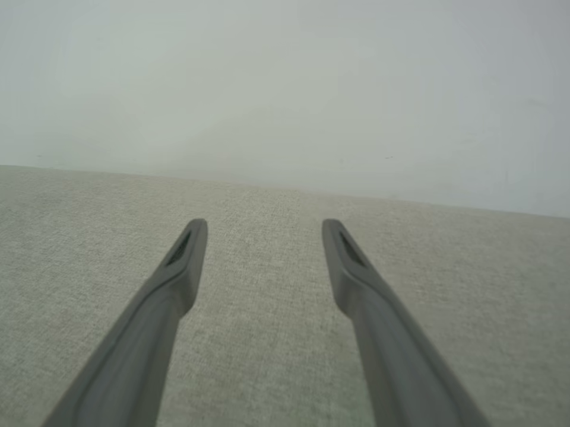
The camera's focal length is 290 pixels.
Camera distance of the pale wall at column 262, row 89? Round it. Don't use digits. forty-five centimetres
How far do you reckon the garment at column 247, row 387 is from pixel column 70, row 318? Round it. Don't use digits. no garment visible
